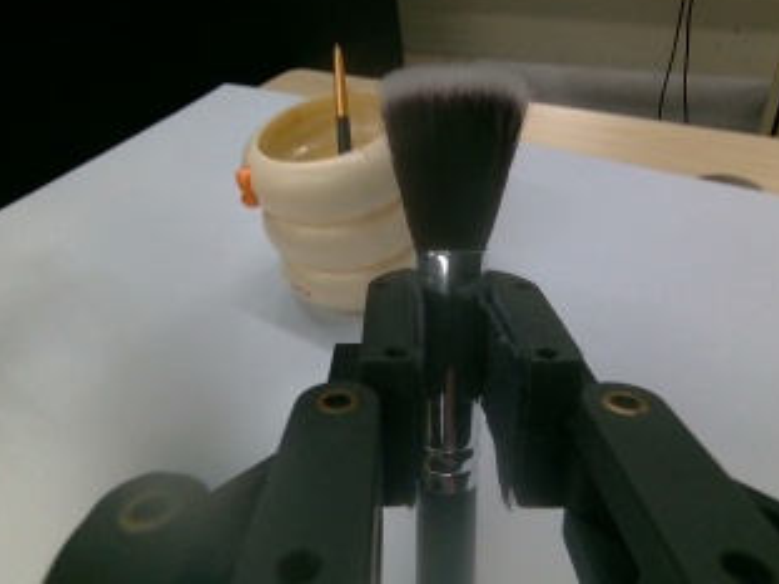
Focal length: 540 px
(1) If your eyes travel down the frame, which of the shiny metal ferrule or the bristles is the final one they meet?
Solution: the shiny metal ferrule
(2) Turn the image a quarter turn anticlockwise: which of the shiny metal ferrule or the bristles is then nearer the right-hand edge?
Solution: the shiny metal ferrule
